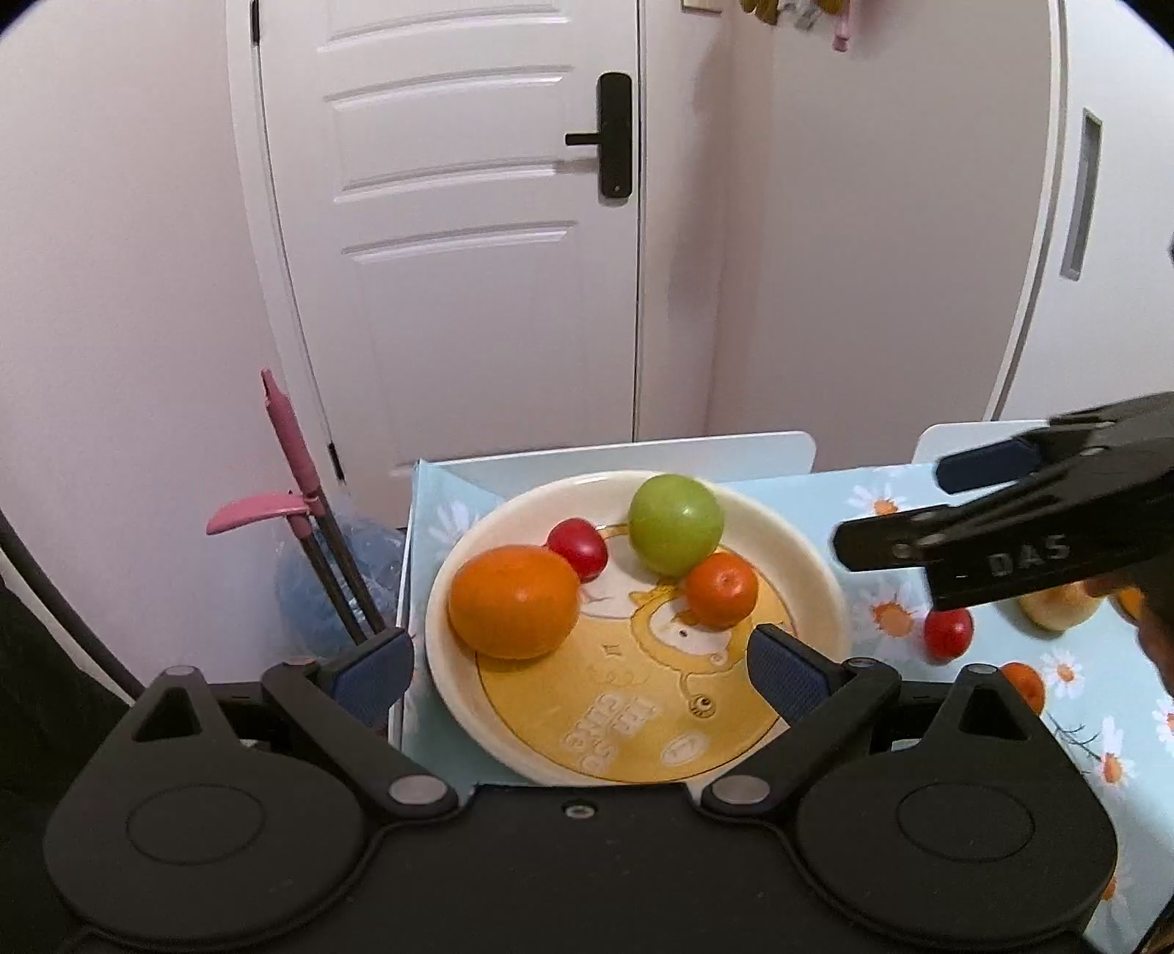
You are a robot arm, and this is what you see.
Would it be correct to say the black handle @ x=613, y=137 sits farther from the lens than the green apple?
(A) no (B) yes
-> B
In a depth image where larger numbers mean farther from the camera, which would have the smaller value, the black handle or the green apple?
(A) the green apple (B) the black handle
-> A
